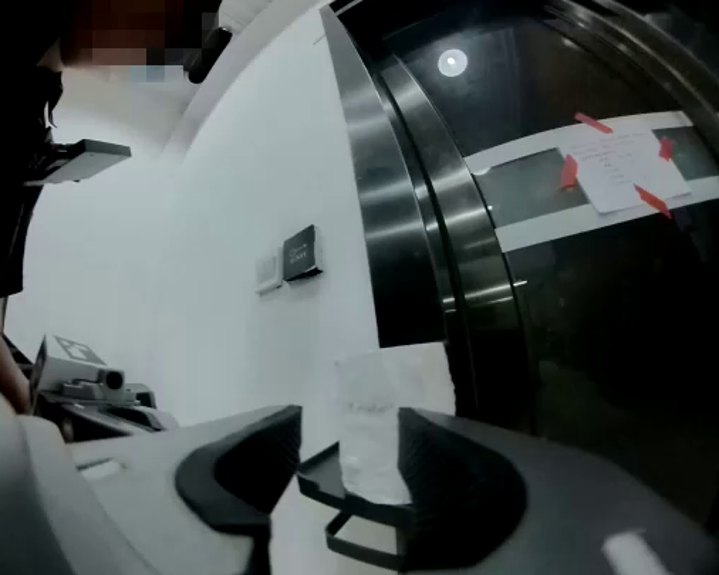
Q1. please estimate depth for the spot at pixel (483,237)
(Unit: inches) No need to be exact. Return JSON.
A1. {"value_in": 15}

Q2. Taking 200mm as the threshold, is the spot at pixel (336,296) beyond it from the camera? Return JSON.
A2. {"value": true}

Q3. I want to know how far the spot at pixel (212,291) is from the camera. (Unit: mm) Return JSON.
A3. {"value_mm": 581}

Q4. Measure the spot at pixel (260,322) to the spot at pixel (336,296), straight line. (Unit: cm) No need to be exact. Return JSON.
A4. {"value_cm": 21}

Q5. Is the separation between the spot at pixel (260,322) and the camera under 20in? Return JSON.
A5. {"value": true}

